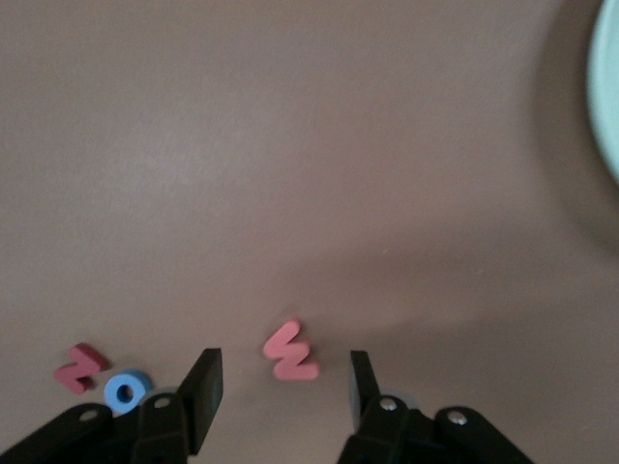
Input: Work out how far left or right the round pale mint-green plate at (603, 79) is from the claw. Use a full sentence.
Output: The lateral offset of the round pale mint-green plate from the gripper fingertips is 158mm to the right.
Input: What vertical correction in the tool frame aligns the tool tip with the round pale mint-green plate? Use a full sentence.
Output: In the wrist camera image, the vertical offset of the round pale mint-green plate from the gripper's pointing line is 134mm up.
Input: Advance the TCP 49mm along its approach direction: would it remain short of the round pale mint-green plate?
Output: No.
